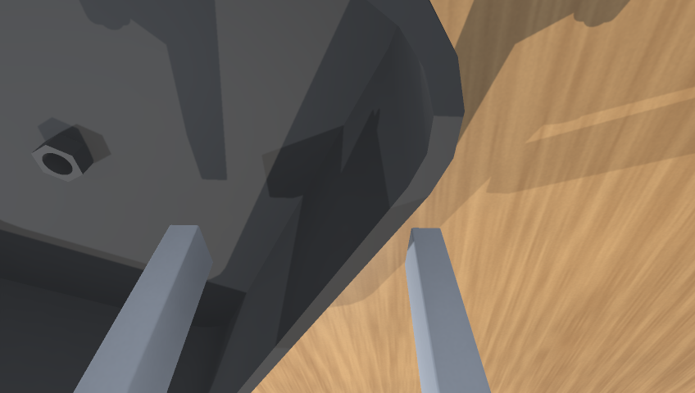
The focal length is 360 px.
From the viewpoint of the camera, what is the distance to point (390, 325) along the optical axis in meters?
0.149

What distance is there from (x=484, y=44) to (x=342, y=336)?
0.419ft

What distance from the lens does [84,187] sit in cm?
9.9

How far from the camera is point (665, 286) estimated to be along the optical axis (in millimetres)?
125

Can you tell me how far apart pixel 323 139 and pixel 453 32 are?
3.6 cm

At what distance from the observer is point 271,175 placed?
94 mm

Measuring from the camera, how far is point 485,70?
77 millimetres

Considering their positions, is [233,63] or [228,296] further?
[228,296]

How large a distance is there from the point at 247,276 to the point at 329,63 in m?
0.080

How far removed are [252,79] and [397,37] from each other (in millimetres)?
31

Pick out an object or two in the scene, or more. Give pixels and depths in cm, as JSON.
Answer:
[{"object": "nut", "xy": [58, 163], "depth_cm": 9.0}, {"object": "tray", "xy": [217, 151], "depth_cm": 8.9}]

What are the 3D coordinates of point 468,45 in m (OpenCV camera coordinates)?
(0.024, -0.030, 0.073)

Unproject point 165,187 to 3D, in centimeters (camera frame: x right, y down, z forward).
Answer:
(-4.9, -0.2, 9.8)

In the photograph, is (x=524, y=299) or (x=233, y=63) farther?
(x=524, y=299)

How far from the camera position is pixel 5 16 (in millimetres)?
70

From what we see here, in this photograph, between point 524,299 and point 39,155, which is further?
point 524,299

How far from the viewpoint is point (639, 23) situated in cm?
7.0

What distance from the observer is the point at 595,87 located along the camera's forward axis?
7.8 cm
